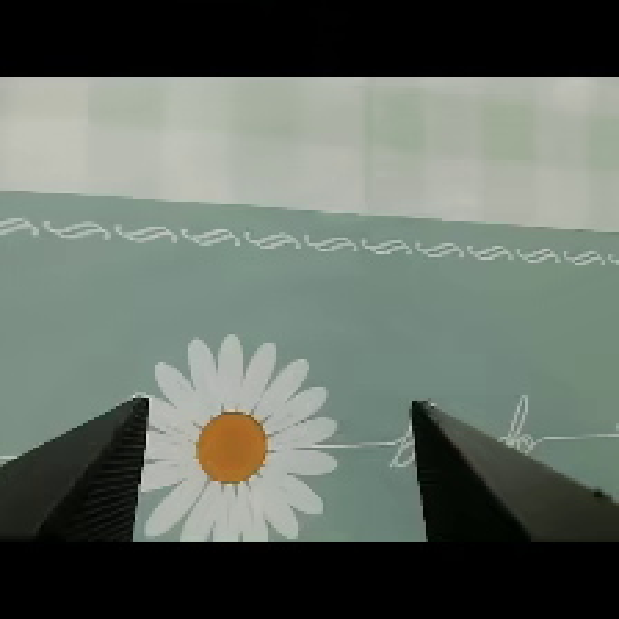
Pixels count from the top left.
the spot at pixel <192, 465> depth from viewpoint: 13.7 in
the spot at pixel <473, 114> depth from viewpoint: 16.1 in
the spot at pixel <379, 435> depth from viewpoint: 14.9 in
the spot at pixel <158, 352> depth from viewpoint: 13.6 in
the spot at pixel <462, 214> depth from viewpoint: 15.9 in
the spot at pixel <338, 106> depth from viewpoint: 15.1 in
